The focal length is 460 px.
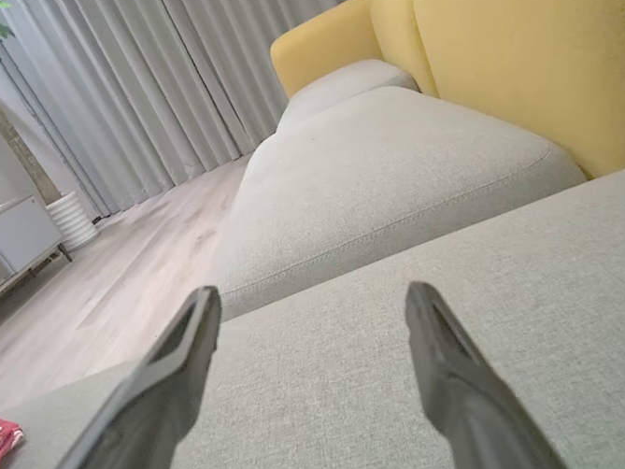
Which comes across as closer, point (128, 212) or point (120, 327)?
point (120, 327)

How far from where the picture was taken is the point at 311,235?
0.650 meters

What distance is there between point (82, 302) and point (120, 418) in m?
2.257

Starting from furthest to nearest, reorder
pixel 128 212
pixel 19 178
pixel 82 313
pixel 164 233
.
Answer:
pixel 128 212, pixel 19 178, pixel 164 233, pixel 82 313

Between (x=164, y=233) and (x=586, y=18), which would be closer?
(x=586, y=18)

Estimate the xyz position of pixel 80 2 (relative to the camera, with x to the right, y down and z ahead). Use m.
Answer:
(-1.673, -1.676, 3.372)

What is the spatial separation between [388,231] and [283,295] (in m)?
0.166

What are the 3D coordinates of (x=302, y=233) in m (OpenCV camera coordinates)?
(-0.015, -0.001, 0.666)

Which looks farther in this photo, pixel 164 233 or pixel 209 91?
pixel 209 91

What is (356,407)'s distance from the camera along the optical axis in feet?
0.883

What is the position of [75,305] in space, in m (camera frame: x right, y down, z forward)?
(-1.096, 0.326, 2.092)

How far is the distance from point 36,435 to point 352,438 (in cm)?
32.8

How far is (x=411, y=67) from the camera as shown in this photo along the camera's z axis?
1726 millimetres

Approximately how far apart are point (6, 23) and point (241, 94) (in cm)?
165.3

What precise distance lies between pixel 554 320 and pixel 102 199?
4128 mm

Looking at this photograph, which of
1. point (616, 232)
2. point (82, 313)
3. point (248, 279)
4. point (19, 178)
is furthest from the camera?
point (19, 178)

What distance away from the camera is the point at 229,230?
82.9 cm

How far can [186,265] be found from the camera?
1.906 metres

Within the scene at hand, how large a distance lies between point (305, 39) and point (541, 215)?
2.537m

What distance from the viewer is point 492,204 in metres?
0.598

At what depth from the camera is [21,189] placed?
3.202 m

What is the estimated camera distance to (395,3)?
5.385 feet

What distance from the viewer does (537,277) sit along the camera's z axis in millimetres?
314
